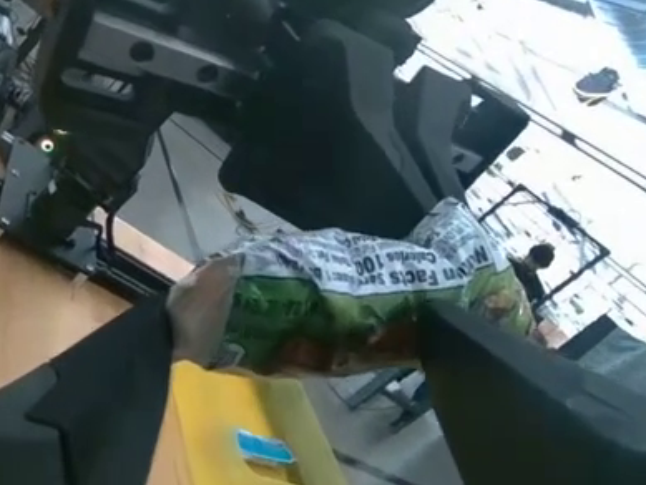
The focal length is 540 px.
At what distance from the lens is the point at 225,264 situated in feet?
0.31

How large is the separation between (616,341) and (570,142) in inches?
56.46

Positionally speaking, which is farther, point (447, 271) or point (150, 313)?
point (447, 271)

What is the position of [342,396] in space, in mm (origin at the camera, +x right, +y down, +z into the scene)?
(114, 972, 3487)

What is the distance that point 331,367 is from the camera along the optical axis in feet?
0.34

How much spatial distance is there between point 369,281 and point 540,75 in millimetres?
4609

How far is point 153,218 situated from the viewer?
3115 mm

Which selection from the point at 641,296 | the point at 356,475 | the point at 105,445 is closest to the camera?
the point at 105,445

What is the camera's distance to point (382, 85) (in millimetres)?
154

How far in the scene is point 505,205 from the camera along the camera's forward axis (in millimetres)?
4336

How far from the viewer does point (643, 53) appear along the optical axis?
313.0 centimetres

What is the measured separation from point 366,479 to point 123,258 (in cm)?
262.1

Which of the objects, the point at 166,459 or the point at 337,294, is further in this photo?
the point at 166,459

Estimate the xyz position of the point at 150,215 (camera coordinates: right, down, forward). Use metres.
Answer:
(-1.027, -0.163, 3.090)

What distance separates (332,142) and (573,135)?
4.44m

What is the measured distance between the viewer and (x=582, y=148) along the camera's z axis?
4.13 m

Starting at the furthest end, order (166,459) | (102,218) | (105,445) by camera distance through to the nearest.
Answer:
1. (102,218)
2. (166,459)
3. (105,445)

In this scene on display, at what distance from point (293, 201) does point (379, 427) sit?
12.014 ft

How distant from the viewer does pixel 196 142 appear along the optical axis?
4.92 meters

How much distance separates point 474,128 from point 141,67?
0.14m

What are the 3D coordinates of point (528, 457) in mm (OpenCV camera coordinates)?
(27, 28, 76)

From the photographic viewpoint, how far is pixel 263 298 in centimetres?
9.4

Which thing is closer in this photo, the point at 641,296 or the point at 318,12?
the point at 318,12
